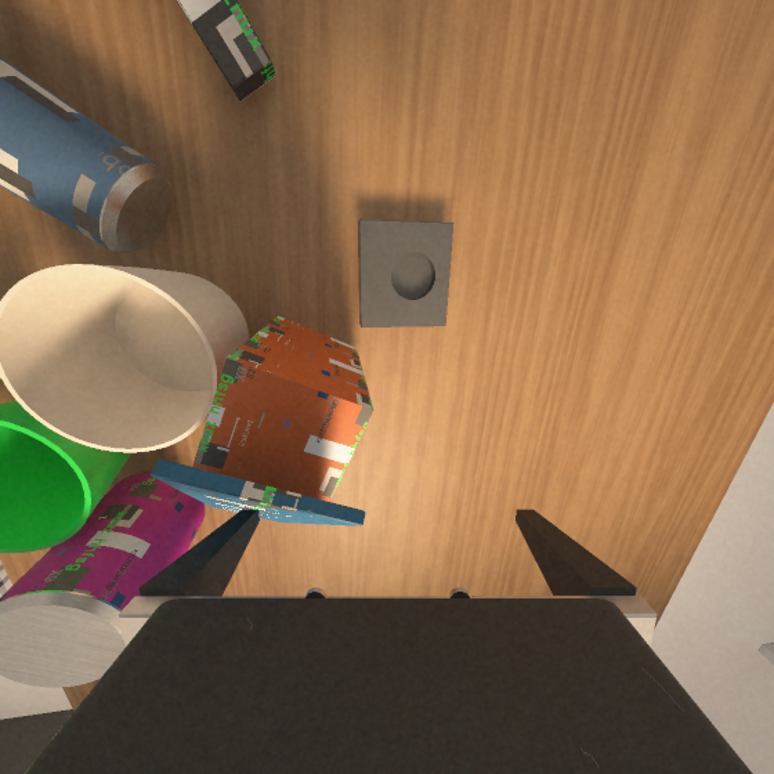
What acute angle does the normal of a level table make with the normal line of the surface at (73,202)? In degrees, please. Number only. 20
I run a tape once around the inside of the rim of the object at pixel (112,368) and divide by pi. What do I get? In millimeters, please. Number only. 89
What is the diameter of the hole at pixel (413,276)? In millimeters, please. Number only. 32
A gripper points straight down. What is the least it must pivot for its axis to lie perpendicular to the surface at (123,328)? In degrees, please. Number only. 1
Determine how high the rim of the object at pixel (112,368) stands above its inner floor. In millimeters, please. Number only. 75
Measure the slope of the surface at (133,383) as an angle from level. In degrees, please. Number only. 87
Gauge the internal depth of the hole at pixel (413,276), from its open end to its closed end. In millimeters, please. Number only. 9
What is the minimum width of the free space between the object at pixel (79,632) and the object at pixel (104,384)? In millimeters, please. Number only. 71
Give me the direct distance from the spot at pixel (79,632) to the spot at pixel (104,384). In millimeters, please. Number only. 135
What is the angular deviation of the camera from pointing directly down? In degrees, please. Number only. 22
